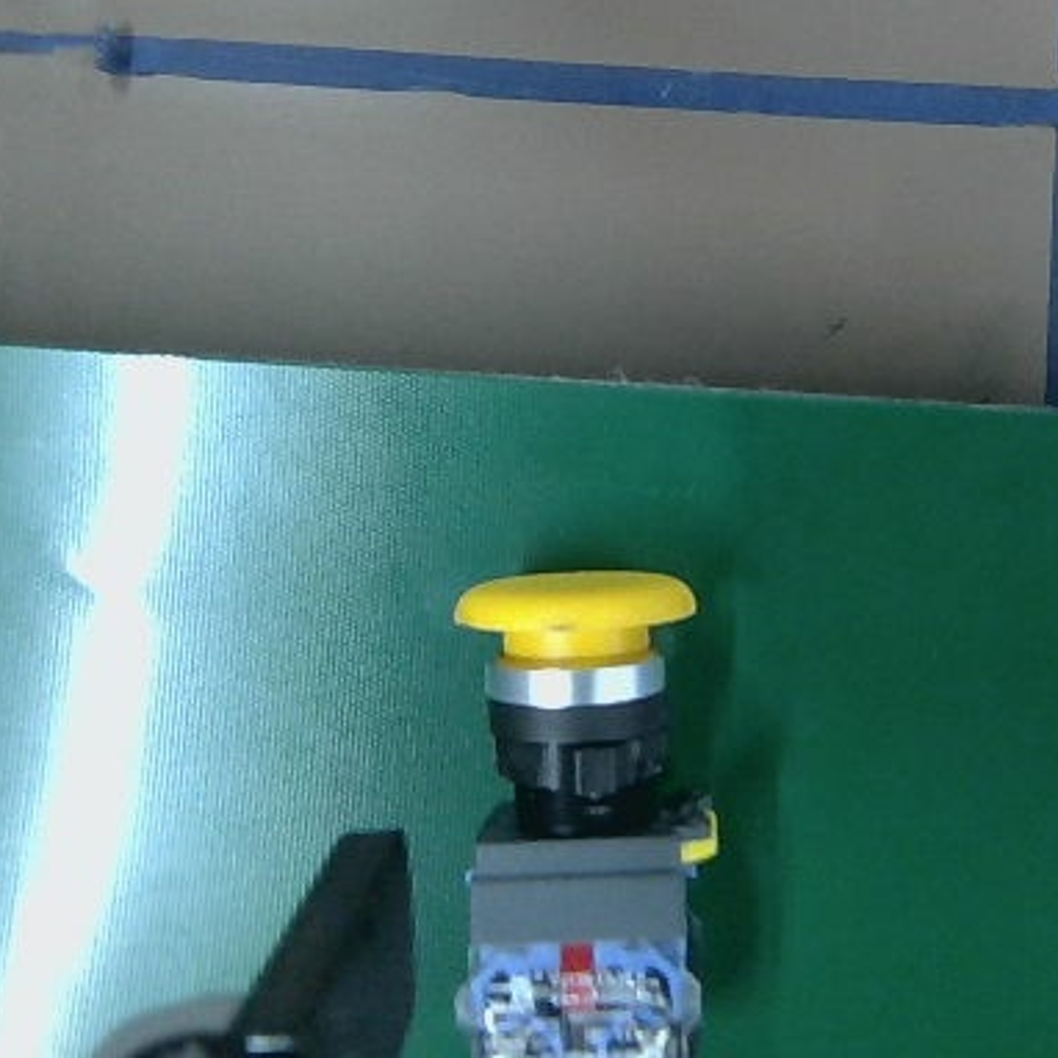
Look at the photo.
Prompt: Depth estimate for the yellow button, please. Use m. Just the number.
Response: 0.209

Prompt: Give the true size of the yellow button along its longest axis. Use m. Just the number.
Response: 0.039

